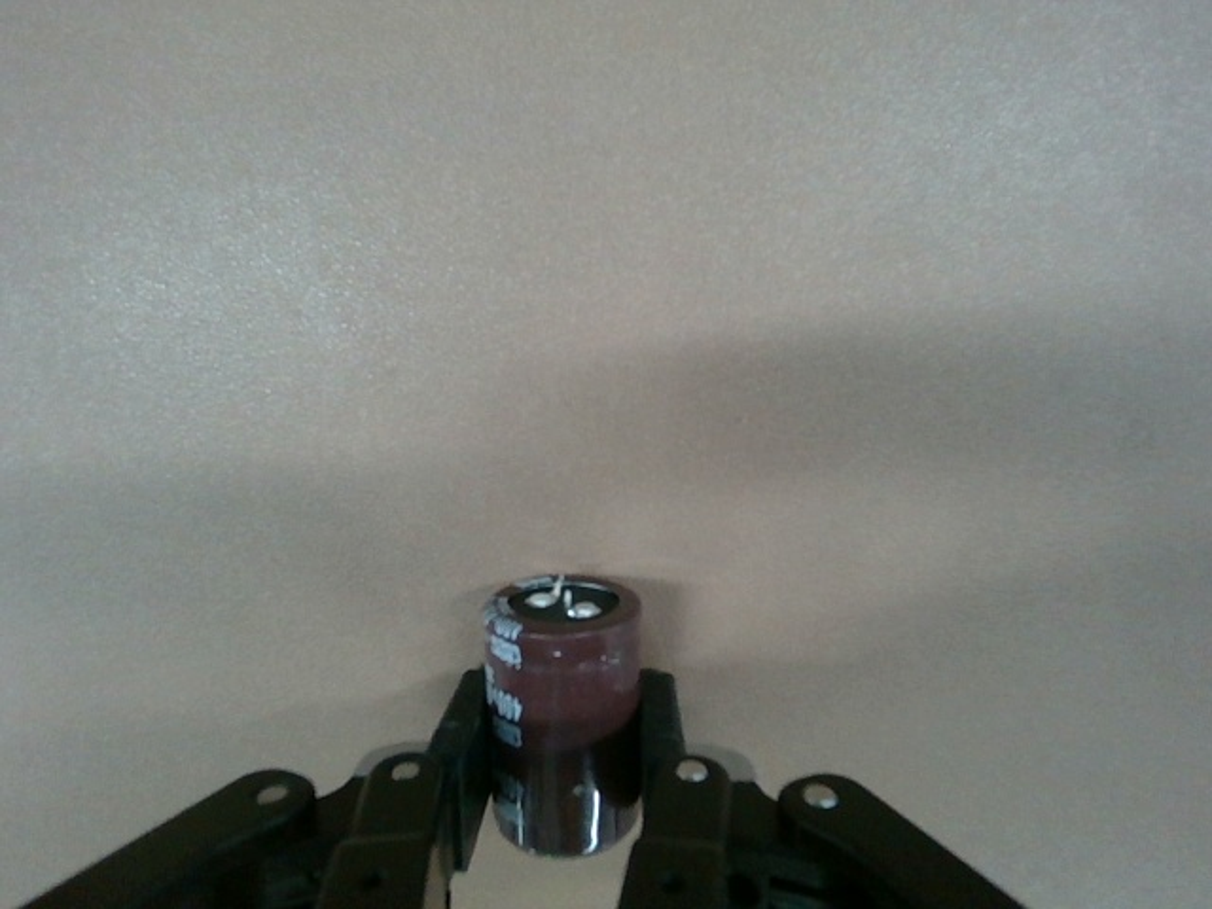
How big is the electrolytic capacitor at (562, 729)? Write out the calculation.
Real span ≈ 5.2 cm
Endpoints: (562, 574), (562, 855)
Apparent span = 855 - 574 = 281 px
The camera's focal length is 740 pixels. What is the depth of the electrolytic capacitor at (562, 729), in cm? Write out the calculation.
Distance from the camera = focal length · real span / apparent span = 740 · 5.2 / 281 = 13.7 cm
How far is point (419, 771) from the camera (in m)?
0.117
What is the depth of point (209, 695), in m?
0.161
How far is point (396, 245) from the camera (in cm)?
14.4
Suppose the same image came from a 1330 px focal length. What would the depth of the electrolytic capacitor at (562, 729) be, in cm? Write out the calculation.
Distance from the camera = focal length · real span / apparent span = 1330 · 5.2 / 281 = 24.6 cm
